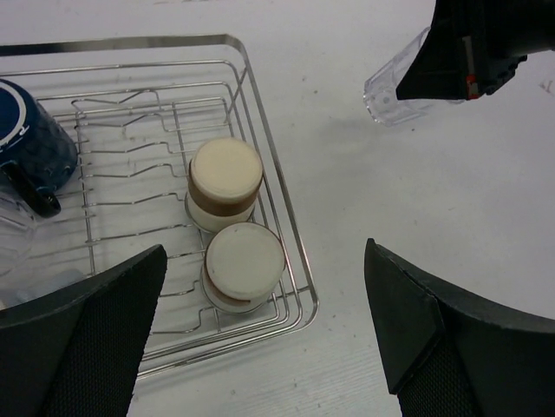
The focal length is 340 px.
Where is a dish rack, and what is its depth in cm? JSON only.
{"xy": [137, 116], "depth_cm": 42.6}
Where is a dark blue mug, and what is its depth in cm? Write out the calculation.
Position in the image: (37, 151)
Endpoints: (39, 103), (39, 214)
Span in pixels = 214 - 103 = 111 px
True span ≈ 9.8 cm
Distance = focal length × true span / span in pixels = 340 × 9.8 / 111 = 30.0 cm
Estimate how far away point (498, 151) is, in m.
0.524
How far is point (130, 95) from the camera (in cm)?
43.5
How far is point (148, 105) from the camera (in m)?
0.433
